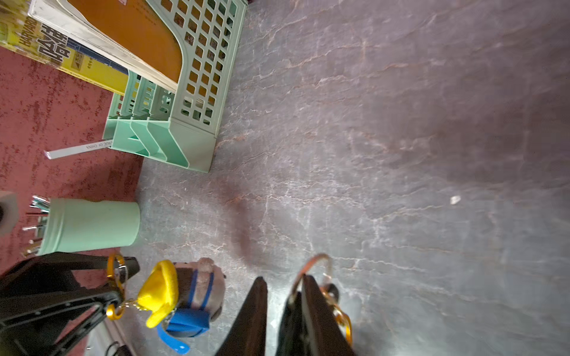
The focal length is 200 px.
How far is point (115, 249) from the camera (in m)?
0.578
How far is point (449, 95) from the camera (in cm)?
19.2
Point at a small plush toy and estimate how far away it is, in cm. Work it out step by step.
Pixel: (183, 289)
Opposite edges: (153, 269), (210, 321)
Size in pixels = √((210 − 153)² + (321 − 269)²) = 77 px
Actual size ≈ 7.8 cm
Distance from the camera = focal length × actual size ÷ size in pixels = 200 × 7.8 ÷ 77 = 20.3 cm
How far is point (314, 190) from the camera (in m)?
0.255
